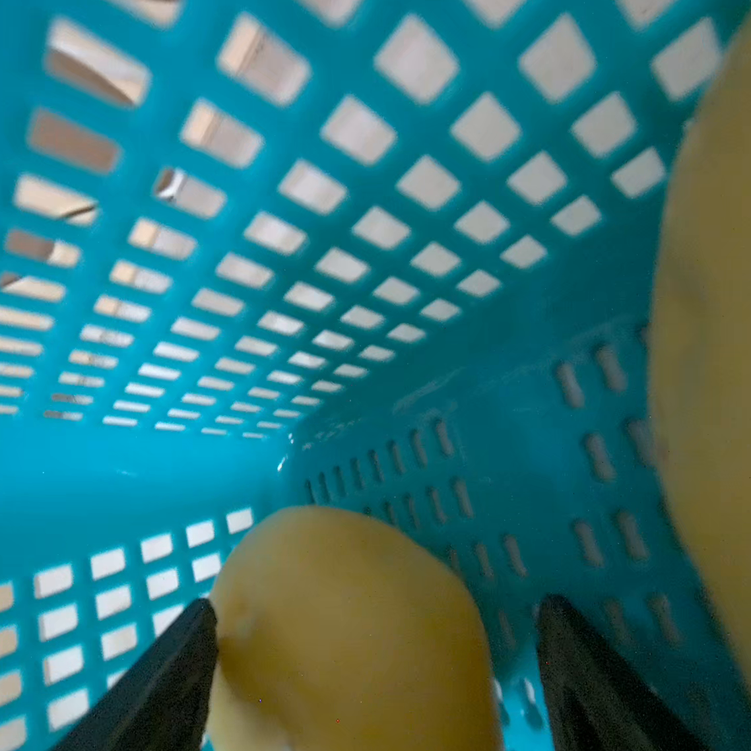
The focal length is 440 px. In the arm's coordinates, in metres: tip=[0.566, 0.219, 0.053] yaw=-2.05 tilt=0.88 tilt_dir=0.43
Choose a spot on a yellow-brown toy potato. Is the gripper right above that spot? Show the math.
Yellow-brown toy potato: pixel (350, 684)
Going straight down, the gripper lands at: (372, 623)
Offset right in the picture ≈ 0.005 m, ignoring height (the point only appears left of the landing spot because of the viewpoint)
Offset up in the picture ≈ -0.004 m
Picture right, in the arm's axes = (cos(yaw), sin(yaw)) = (cos(-2.05), sin(-2.05)) = (-0.461, -0.887)
Picture up, in the arm's axes = (-sin(yaw), cos(yaw)) = (0.887, -0.461)
Move = offset right × picture right + offset up × picture up = 0.005 × (-0.461, -0.887) + (-0.004) × (0.887, -0.461) = (-0.006, -0.003) m
New position = tip + move = (0.566, 0.219) + (-0.006, -0.003) = (0.560, 0.216) m
Length of the move = √((-0.006)² + (-0.003)²) = 0.007 m
Lined up (within 0.02 m)? 0.007 < 0.02, so yes
